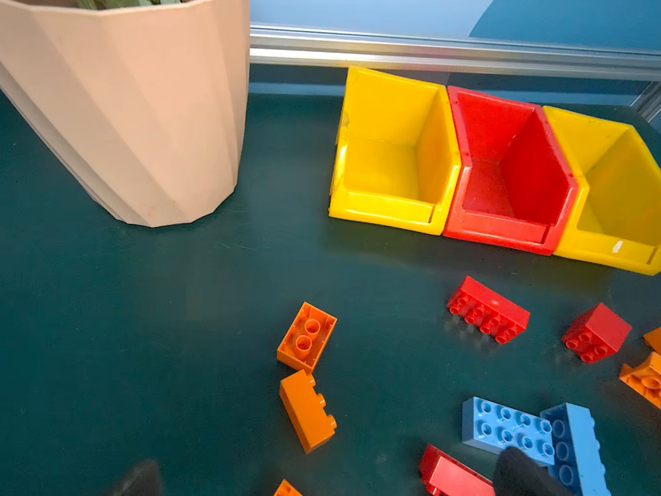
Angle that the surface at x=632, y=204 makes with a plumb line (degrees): 4
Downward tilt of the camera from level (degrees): 51
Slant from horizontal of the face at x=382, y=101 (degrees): 84
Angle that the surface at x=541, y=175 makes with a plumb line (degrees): 3
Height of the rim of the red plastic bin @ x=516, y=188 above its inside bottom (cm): 8
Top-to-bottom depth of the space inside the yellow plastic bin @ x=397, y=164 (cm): 7
